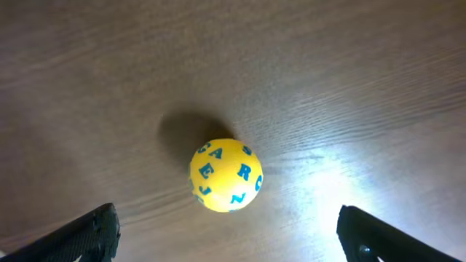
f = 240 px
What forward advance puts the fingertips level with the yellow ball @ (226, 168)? 8.7 centimetres.
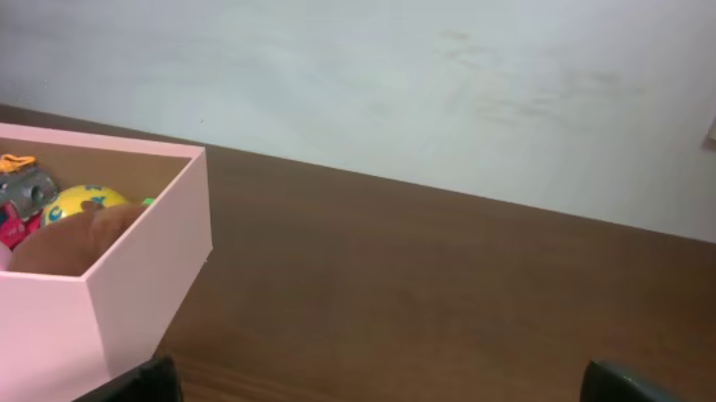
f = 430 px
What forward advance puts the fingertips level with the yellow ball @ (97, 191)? 25.5 centimetres.
